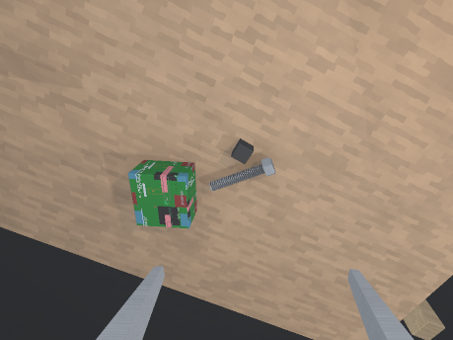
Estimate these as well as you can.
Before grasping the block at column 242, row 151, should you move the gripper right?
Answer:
No.
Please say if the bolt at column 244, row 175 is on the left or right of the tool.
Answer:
Left.
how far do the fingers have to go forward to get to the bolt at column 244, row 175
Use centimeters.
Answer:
20.4 cm.
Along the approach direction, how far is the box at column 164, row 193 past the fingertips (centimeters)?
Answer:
17.6 cm.
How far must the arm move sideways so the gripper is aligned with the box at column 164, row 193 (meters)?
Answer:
0.129 m left.
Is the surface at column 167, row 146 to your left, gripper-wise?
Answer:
Yes.
